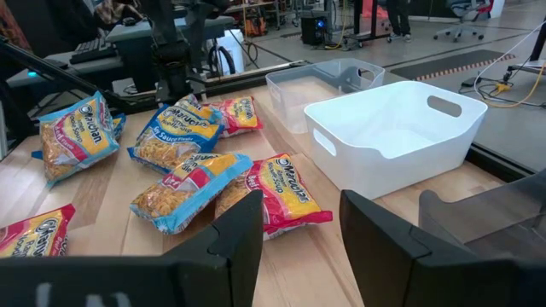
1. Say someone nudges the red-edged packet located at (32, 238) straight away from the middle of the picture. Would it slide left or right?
left
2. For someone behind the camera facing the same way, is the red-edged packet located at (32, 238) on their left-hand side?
yes
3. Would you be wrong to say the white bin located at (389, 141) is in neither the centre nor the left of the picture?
no
